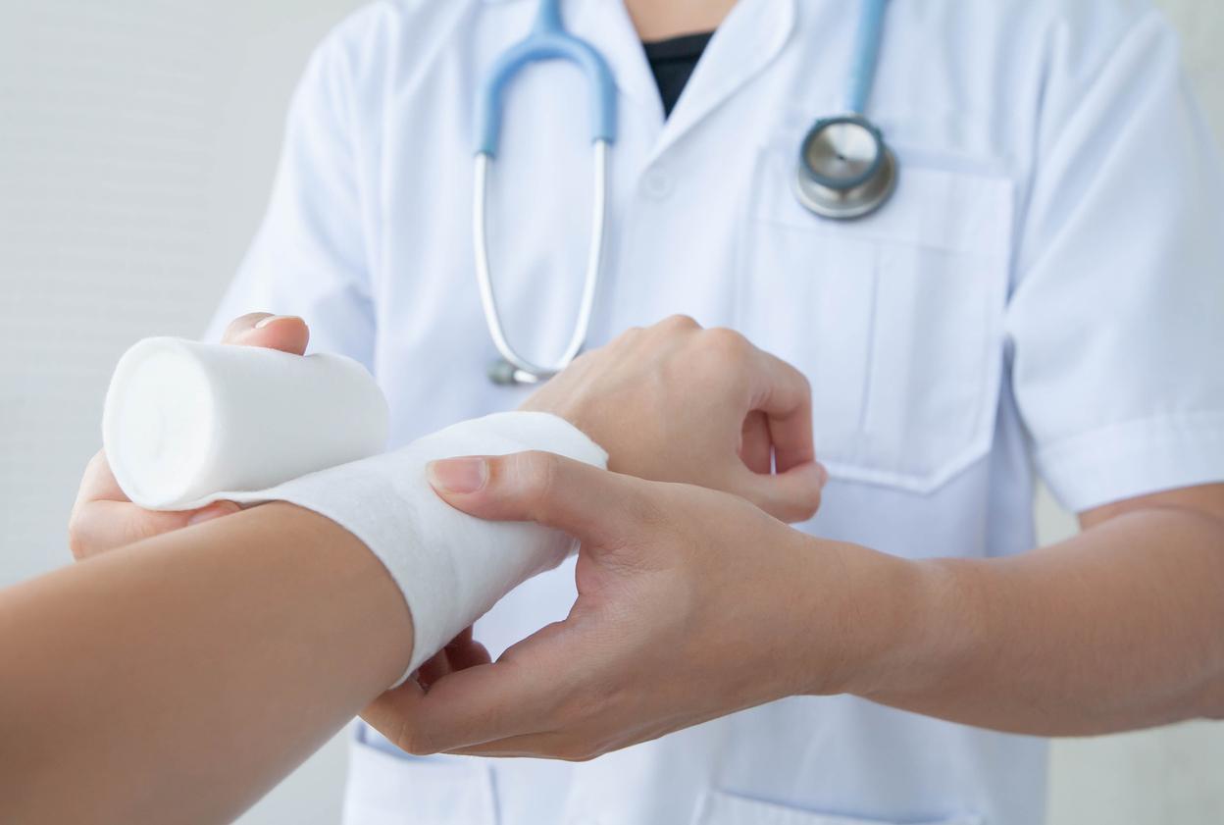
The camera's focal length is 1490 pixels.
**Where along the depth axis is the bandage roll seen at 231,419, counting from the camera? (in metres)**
It's about 0.401m away.

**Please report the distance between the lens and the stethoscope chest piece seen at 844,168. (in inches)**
That's 24.2in.

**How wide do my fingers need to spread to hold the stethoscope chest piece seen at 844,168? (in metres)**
Looks like 0.043m.

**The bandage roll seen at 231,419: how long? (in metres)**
Roughly 0.079m.

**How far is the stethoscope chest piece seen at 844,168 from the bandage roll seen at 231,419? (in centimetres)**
Roughly 31.0cm.

